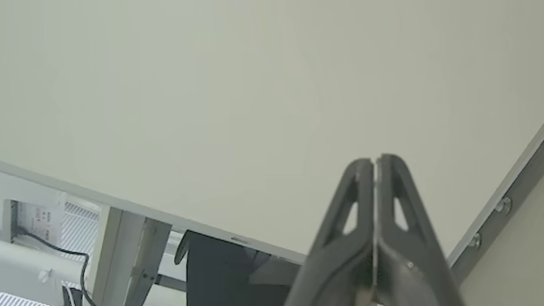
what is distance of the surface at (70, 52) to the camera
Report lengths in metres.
The surface at (70, 52) sits about 0.764 metres away.
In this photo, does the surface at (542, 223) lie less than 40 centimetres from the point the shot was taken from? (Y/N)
N
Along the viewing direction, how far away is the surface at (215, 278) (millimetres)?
That's 1437 millimetres.
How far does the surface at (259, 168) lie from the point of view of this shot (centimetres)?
It's about 85.1 centimetres away.
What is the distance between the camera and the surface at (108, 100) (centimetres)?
Depth: 80.6 centimetres.
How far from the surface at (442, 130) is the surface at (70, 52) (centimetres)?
I'd say 59.4 centimetres.
